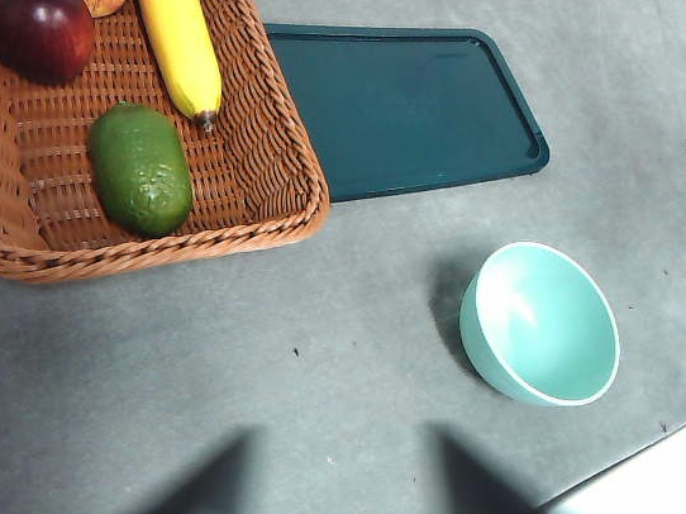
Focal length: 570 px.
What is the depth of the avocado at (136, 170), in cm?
32.7
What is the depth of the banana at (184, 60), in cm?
37.0
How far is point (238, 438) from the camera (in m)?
0.343
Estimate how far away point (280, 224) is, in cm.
33.7
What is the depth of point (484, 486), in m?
0.092
